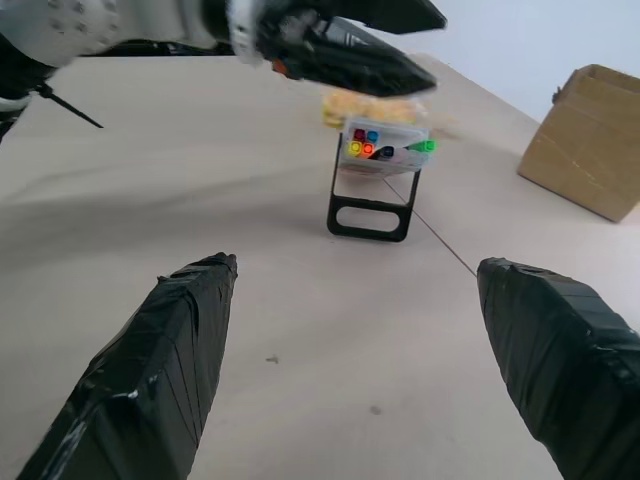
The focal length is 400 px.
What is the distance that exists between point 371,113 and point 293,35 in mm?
289

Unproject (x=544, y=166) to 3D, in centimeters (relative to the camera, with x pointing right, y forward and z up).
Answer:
(27.5, 47.0, 8.8)

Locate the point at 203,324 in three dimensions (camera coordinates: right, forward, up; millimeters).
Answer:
(-22, 76, -16)

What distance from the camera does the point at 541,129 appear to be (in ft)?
1.505

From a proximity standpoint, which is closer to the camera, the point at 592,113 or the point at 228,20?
the point at 228,20

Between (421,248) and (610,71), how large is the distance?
1.048ft

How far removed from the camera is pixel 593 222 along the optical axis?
447 millimetres

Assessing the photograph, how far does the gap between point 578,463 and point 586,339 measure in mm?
21

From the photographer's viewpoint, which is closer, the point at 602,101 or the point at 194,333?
the point at 194,333

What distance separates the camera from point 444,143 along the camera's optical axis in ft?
1.768

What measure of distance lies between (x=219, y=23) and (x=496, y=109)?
1.864 feet

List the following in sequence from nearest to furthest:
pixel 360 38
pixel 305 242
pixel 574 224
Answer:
1. pixel 360 38
2. pixel 305 242
3. pixel 574 224

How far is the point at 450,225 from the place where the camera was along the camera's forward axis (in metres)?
0.402

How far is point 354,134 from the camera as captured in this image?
331mm

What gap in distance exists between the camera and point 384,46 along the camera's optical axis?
220 mm

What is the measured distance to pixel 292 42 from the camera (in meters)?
0.218

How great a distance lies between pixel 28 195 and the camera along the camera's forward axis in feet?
1.125

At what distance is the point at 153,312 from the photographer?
66mm

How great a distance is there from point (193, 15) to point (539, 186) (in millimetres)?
443

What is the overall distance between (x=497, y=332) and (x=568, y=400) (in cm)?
2.6

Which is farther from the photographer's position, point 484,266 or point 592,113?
point 592,113

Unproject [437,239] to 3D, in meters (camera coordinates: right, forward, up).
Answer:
(0.118, 0.383, 0.000)

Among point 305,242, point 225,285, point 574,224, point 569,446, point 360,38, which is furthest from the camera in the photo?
point 574,224
